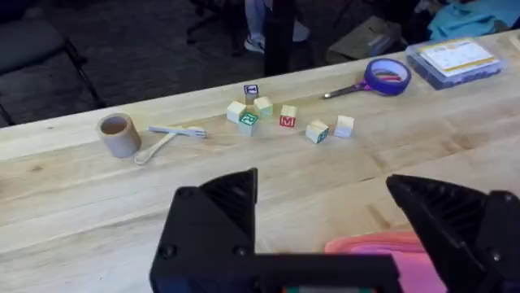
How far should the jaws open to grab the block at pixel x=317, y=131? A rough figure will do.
Roughly 37mm.
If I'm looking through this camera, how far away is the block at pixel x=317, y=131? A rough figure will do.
Approximately 540mm.
